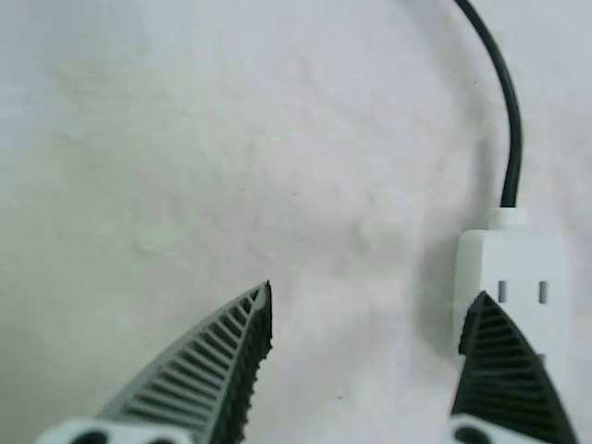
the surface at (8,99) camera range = 159 mm
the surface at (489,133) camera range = 143 mm
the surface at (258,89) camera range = 150 mm
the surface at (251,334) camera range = 104 mm
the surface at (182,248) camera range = 154 mm
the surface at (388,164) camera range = 146 mm
